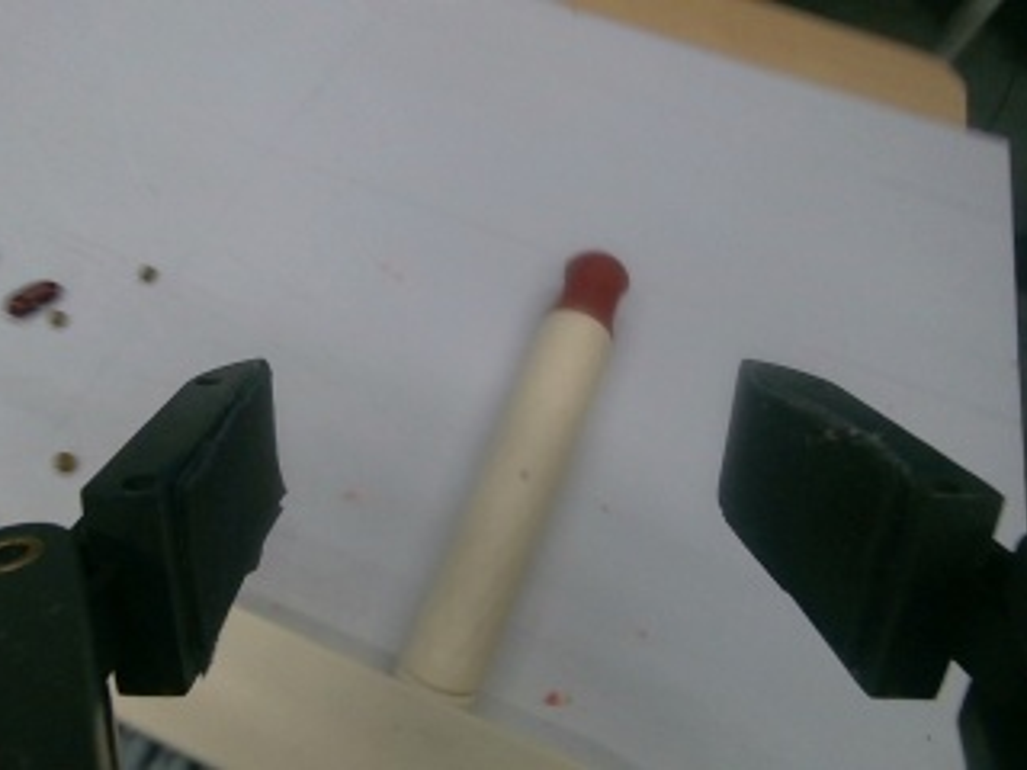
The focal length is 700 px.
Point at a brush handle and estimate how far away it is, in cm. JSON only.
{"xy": [457, 633], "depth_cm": 18.0}
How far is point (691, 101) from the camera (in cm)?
30.5
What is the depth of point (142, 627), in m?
0.069
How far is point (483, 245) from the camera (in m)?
0.250
